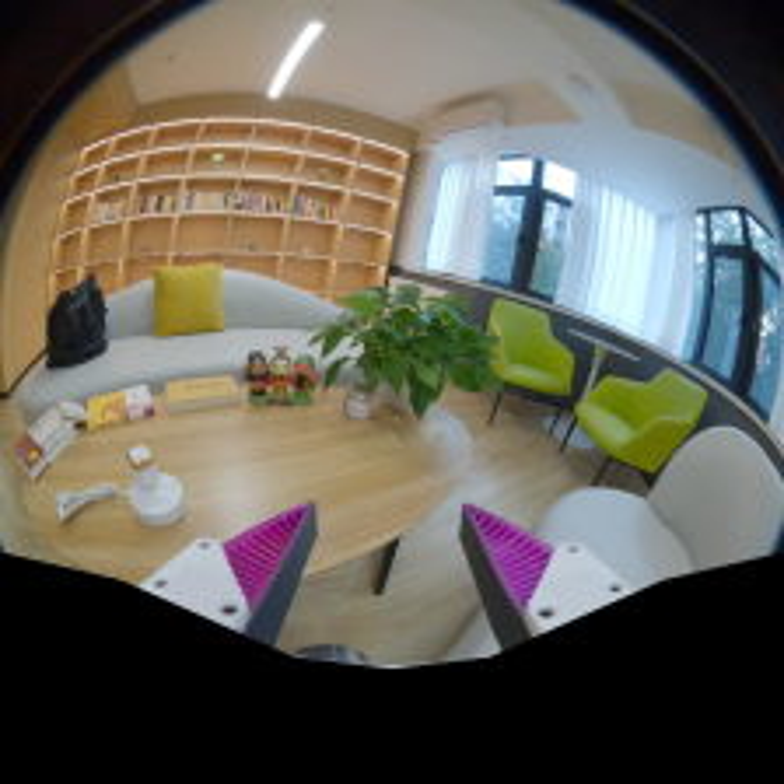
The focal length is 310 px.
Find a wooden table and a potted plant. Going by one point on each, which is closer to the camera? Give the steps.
Wooden table: at (281, 474), depth ≈ 51.6 cm
Potted plant: at (407, 344), depth ≈ 67.9 cm
Comparison: 51.6 < 67.9
Answer: wooden table
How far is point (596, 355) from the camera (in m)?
1.89
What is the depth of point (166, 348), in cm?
103.8
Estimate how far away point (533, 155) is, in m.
1.94
